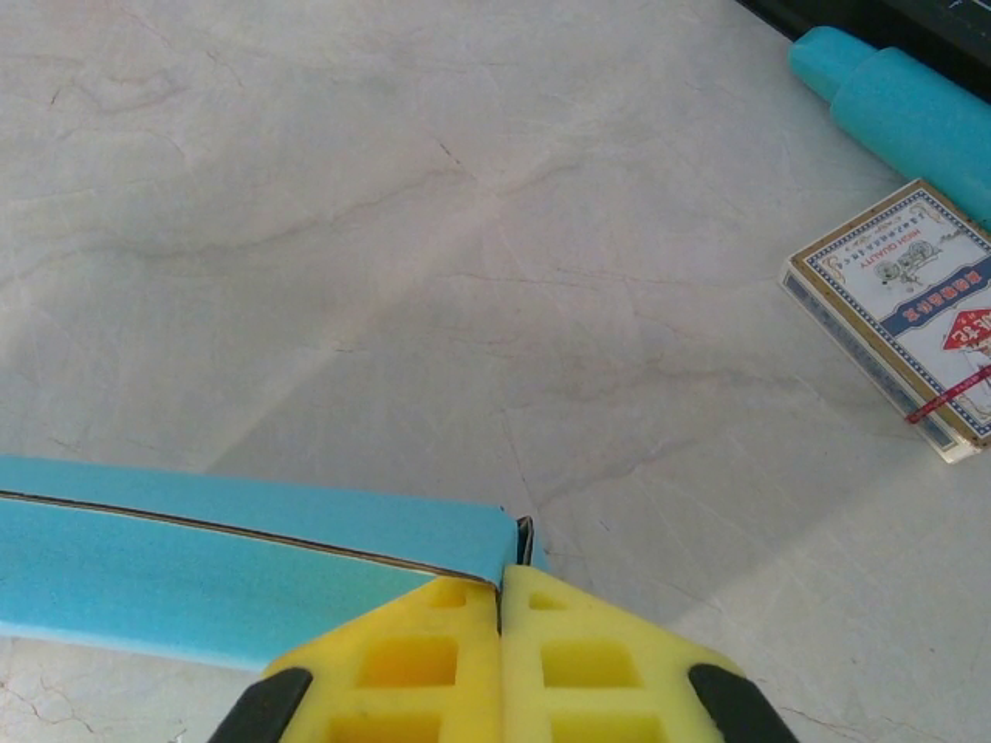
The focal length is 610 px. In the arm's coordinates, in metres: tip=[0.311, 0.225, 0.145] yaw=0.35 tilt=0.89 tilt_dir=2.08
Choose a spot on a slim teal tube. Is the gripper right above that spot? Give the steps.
Slim teal tube: pixel (906, 116)
Going straight down, the gripper lands at: (573, 623)
Gap right in the picture ≈ 0.139 m
Gap up in the picture ≈ 0.173 m
Picture right, in the arm's axes = (cos(yaw), sin(yaw)) = (cos(0.35), sin(0.35)) = (0.939, 0.343)
Picture up, in the arm's axes = (-sin(yaw), cos(yaw)) = (-0.343, 0.939)
Move = gap right · picture right + gap up · picture up = 0.139 · (0.939, 0.343) + 0.173 · (-0.343, 0.939) = (0.071, 0.210) m
Goal = tip + move = (0.311, 0.225) + (0.071, 0.210) = (0.382, 0.435) m
Length of the move = √(0.071² + 0.210²) = 0.222 m
Lined up (within 0.02 m)? 0.222 ≥ 0.02, so no
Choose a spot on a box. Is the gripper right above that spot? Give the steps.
Box: pixel (233, 573)
Going straight down, the gripper lands at: (573, 623)
Gap right in the picture ≈ -0.041 m
Gap up in the picture ≈ 0.005 m
Picture right, in the arm's axes = (cos(yaw), sin(yaw)) = (cos(0.35), sin(0.35)) = (0.939, 0.343)
Picture up, in the arm's axes = (-sin(yaw), cos(yaw)) = (-0.343, 0.939)
Move = gap right · picture right + gap up · picture up = -0.041 · (0.939, 0.343) + 0.005 · (-0.343, 0.939) = (-0.040, -0.009) m
Goal = tip + move = (0.311, 0.225) + (-0.040, -0.009) = (0.271, 0.216) m
Length of the move = √((-0.040)² + (-0.009)²) = 0.041 m
Lined up (within 0.02 m)? 0.041 ≥ 0.02, so no
